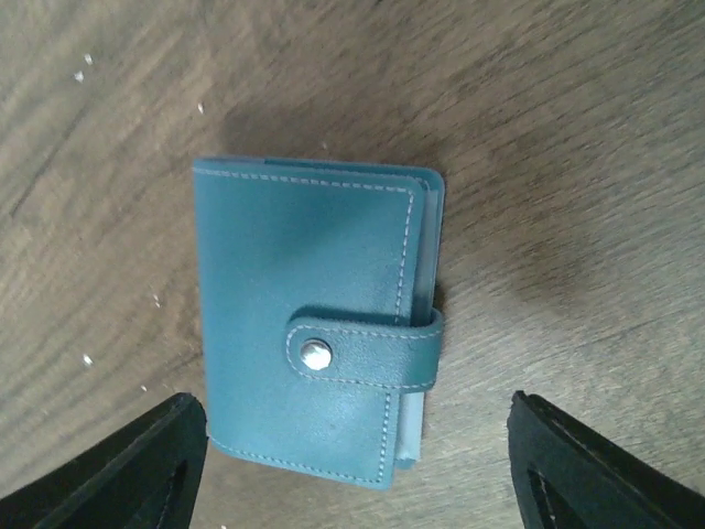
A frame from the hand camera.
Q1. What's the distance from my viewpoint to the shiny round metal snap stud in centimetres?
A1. Around 12.8 cm

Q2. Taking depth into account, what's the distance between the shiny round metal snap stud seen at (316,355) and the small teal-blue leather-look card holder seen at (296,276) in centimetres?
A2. Around 2.4 cm

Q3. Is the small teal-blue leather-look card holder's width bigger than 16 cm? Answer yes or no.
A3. No

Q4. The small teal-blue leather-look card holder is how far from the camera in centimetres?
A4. Around 12.8 cm

